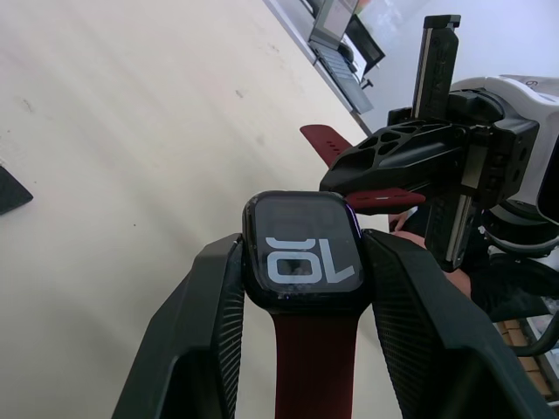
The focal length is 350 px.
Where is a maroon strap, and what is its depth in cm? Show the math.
Pixel: (315, 345)
Edges: (277, 367), (353, 367)
Span in pixels = 353 - 277 = 76 px
Real span: about 1.9 cm
Distance = focal length * real span / span in pixels = 350 * 1.9 / 76 = 8.8 cm
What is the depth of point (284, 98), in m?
0.41
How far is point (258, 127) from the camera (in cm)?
31.5
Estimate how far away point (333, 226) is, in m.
0.10
